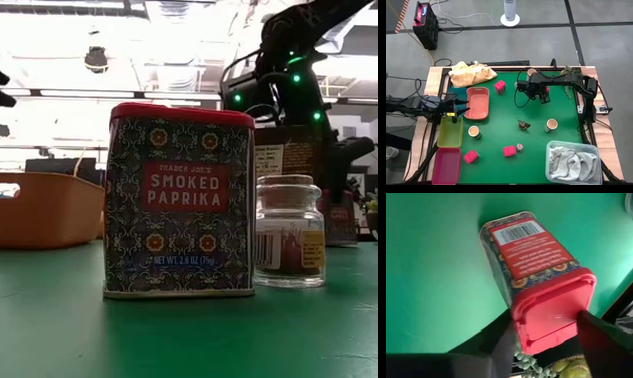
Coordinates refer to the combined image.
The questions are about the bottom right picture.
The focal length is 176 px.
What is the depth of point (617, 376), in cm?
6.3
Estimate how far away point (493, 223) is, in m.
0.128
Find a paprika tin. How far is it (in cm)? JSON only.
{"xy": [532, 269], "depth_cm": 9.1}
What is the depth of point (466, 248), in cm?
14.9
